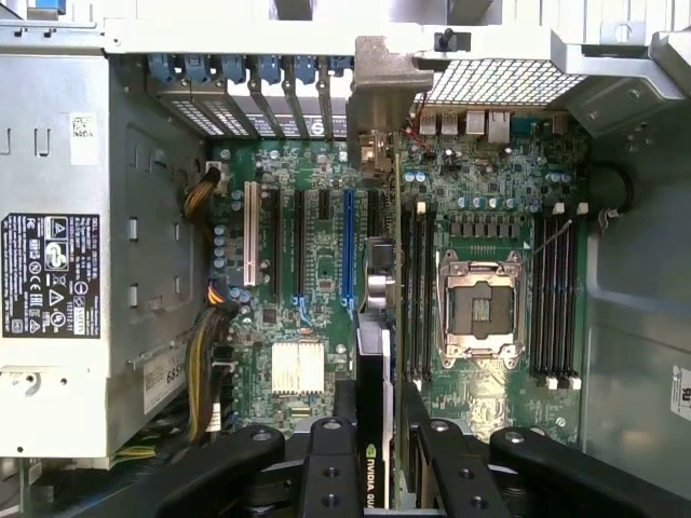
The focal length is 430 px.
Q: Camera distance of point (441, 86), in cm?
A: 28.9 centimetres
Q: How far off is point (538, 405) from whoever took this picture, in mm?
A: 371 millimetres
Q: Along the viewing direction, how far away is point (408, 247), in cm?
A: 35.5 centimetres
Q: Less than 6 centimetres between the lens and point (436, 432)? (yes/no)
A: no
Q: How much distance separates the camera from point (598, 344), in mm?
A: 350 millimetres
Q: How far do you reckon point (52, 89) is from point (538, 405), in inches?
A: 16.2 inches
